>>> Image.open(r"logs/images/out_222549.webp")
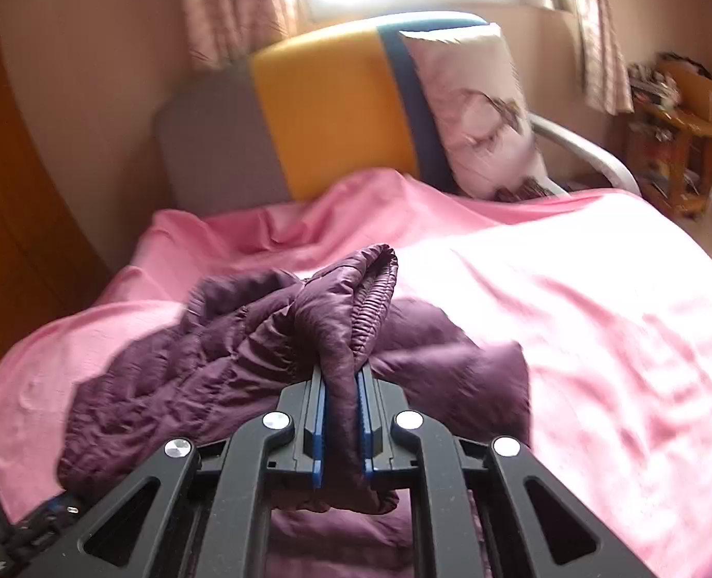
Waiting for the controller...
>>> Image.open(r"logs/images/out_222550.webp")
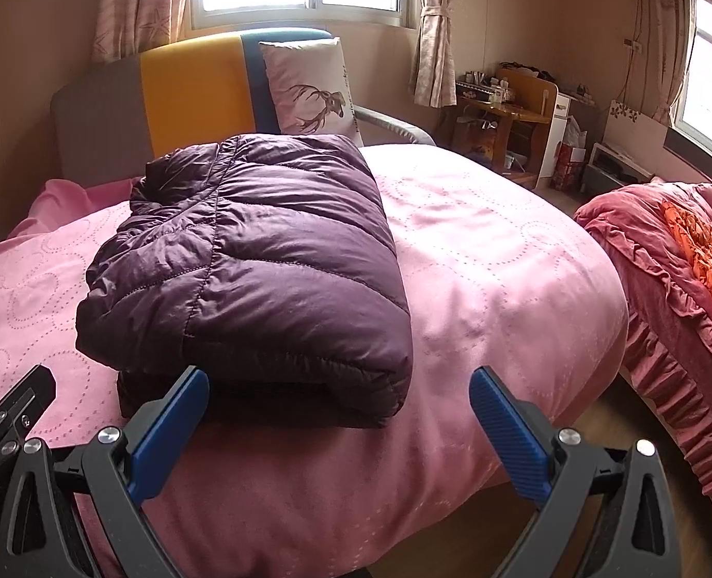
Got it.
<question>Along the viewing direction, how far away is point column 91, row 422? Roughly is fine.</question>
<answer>The camera sees point column 91, row 422 at a depth of 0.17 m.</answer>
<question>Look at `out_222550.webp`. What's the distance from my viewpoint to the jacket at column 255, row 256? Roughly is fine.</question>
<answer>The camera is separated from the jacket at column 255, row 256 by 0.18 m.</answer>
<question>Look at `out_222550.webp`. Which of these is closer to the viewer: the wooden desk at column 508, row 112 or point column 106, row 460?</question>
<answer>Weighing the wooden desk at column 508, row 112 against point column 106, row 460 for camera distance, the nearer is point column 106, row 460.</answer>
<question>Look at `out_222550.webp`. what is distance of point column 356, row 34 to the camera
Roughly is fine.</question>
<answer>Point column 356, row 34 sits 1.17 m from the camera.</answer>
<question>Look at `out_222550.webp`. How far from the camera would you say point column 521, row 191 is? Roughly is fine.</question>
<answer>In camera coordinates, point column 521, row 191 has a depth of 0.52 m.</answer>
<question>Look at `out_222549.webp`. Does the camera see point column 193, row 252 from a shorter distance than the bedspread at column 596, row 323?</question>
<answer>nope</answer>
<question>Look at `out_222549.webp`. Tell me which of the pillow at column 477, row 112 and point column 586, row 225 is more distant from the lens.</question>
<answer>Checking the pillow at column 477, row 112 against point column 586, row 225, the farther from the camera turns out to be the pillow at column 477, row 112.</answer>
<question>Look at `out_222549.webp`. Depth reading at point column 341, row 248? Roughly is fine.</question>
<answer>The range from the camera to point column 341, row 248 is 0.74 m.</answer>
